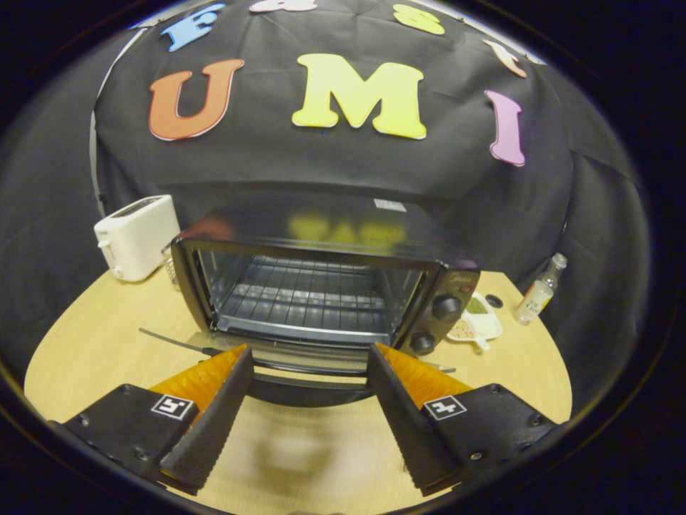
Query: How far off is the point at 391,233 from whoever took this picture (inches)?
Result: approx. 10.6 in
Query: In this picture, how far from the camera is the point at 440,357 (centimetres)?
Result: approx. 33.1 cm
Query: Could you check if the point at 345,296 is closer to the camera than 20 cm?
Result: no
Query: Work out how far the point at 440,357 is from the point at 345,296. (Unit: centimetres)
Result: approx. 21.0 cm
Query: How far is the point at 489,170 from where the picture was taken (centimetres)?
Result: approx. 56.8 cm
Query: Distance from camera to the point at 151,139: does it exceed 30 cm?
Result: yes
